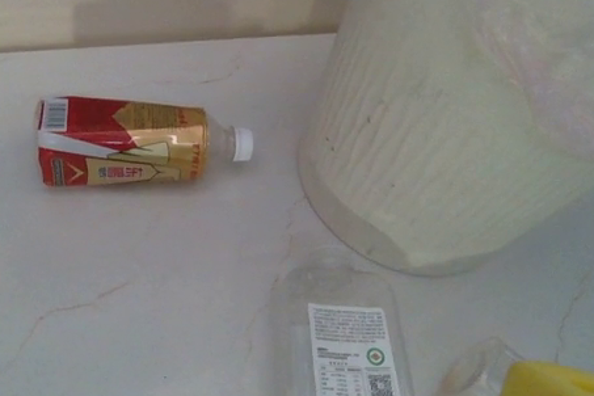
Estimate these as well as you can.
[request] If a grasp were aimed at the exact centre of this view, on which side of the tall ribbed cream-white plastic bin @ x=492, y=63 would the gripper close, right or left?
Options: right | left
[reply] left
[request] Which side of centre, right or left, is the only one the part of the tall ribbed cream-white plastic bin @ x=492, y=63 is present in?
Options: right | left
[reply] right
